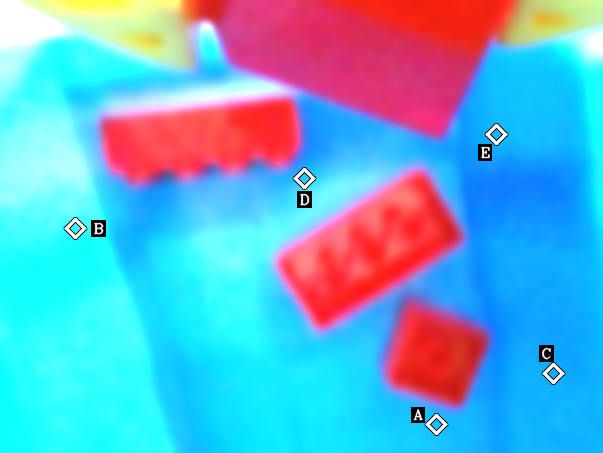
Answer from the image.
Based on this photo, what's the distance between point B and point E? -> Roughly 128 millimeters in a straight line.
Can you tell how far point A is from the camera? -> Approximately 244 millimeters.
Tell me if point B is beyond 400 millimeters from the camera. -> no
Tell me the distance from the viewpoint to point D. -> It's about 236 millimeters away.
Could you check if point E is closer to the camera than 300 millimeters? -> yes
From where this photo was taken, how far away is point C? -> It's roughly 172 millimeters from the lens.
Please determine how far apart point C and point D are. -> Estimated: 116 millimeters.
